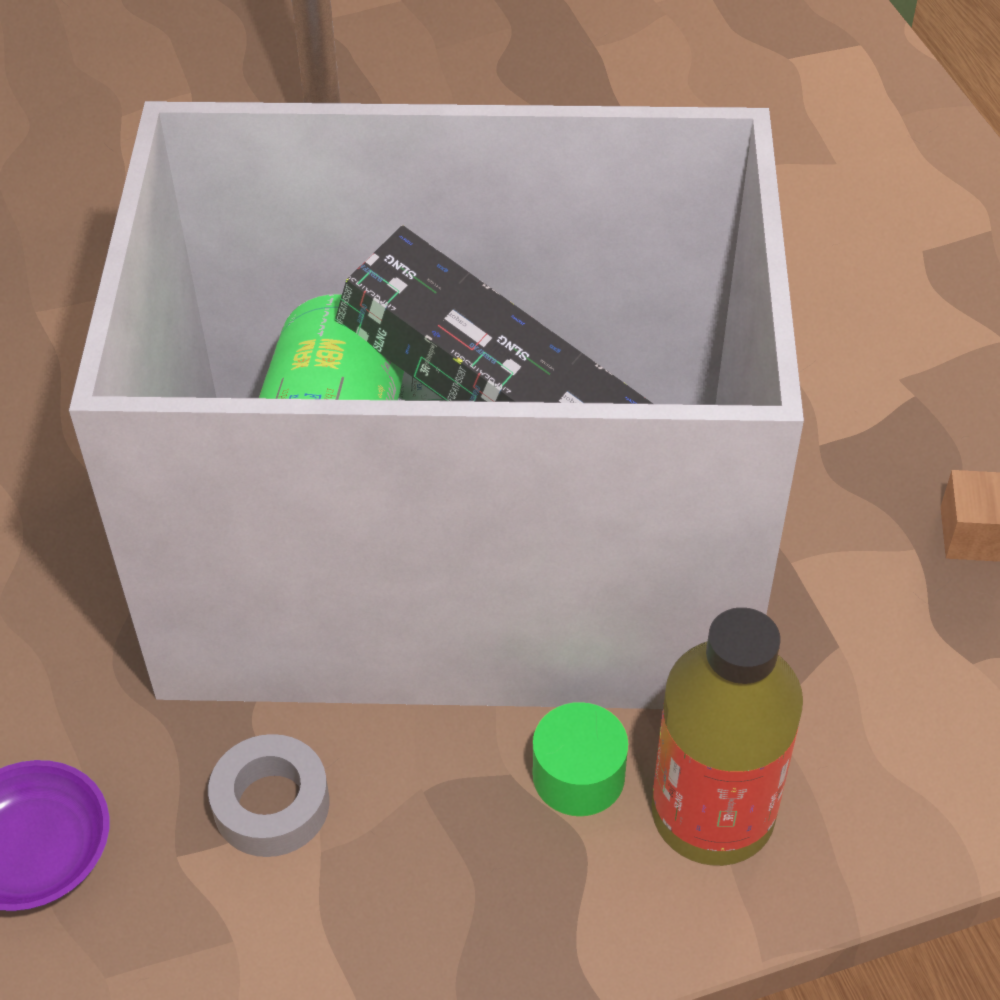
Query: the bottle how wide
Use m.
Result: 0.058 m
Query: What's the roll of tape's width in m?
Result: 0.055 m
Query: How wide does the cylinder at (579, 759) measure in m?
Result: 0.044 m
